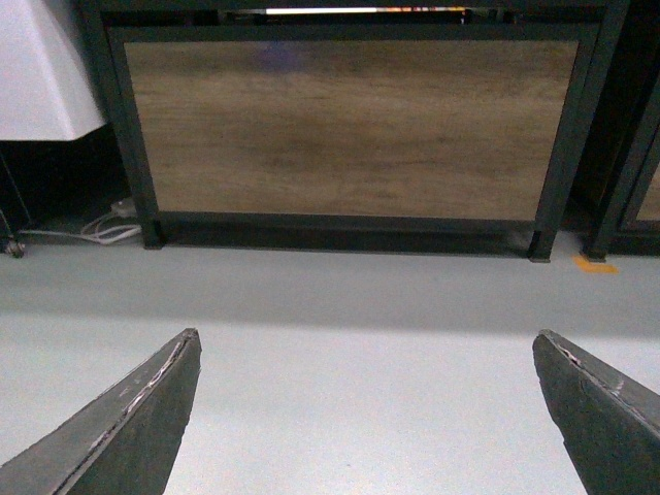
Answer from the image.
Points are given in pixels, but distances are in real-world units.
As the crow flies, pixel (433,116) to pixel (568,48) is 29.3 centimeters.
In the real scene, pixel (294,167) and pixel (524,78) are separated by 54.7 centimeters, point to point.
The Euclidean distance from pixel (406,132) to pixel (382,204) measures 19.0 centimeters.
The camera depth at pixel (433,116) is 92.0 centimeters.
